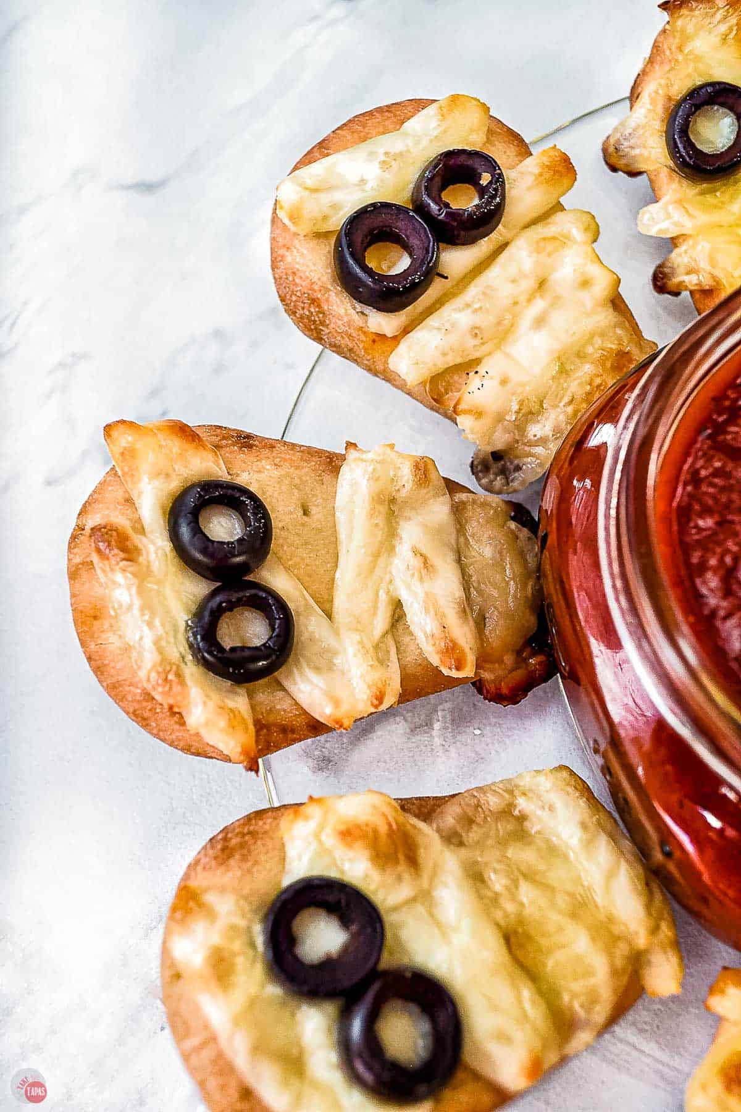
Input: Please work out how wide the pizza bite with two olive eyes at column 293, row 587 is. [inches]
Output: Roughly 1.8 inches.
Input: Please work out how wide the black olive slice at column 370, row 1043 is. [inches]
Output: Roughly 0.7 inches.
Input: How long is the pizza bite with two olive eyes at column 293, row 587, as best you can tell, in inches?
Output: Roughly 2.8 inches.
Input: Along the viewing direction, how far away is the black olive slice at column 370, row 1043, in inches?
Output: Roughly 8.5 inches.
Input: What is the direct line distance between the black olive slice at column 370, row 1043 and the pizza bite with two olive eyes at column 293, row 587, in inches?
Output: Roughly 2.7 inches.
